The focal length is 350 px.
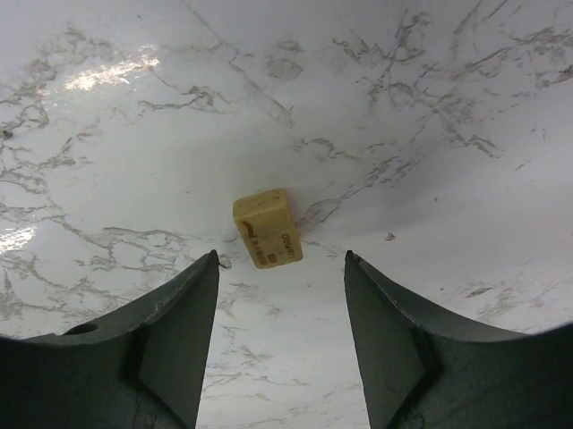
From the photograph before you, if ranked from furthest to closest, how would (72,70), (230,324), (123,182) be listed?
(230,324), (123,182), (72,70)

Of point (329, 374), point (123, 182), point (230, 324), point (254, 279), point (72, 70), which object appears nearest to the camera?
point (72, 70)

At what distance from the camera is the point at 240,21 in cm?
10.5

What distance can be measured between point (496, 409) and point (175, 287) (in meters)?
0.085

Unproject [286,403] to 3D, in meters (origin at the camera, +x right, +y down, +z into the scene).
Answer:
(0.001, 0.150, 0.276)

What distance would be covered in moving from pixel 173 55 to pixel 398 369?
109 mm

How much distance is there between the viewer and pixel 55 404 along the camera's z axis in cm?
5.0

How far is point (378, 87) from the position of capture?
0.399ft

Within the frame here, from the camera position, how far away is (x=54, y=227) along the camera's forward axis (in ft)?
0.480

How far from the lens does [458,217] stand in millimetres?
165

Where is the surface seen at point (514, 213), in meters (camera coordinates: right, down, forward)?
(0.110, -0.001, 0.167)

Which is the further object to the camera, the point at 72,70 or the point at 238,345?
the point at 238,345

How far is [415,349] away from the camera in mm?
68

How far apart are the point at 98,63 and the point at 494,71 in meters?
0.133

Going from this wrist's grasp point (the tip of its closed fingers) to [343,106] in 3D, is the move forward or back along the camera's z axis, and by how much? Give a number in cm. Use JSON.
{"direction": "back", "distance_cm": 2.4}

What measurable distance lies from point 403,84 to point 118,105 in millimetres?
98

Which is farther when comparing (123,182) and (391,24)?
(123,182)

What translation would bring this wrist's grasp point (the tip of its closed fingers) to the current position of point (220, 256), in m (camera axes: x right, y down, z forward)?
(-0.029, -0.001, 0.017)

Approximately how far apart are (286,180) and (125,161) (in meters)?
0.062

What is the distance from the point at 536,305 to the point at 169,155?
23.6cm

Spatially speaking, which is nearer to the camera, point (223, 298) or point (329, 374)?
point (223, 298)

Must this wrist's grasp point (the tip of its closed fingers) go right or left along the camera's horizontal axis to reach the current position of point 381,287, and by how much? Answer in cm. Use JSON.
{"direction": "right", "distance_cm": 3.0}

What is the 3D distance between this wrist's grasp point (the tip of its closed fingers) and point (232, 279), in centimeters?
3.9

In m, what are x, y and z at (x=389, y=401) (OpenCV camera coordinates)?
(0.026, 0.046, 0.086)

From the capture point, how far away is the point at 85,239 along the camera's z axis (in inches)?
5.99

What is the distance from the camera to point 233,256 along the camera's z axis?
0.548ft

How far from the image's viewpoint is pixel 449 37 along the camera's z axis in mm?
114
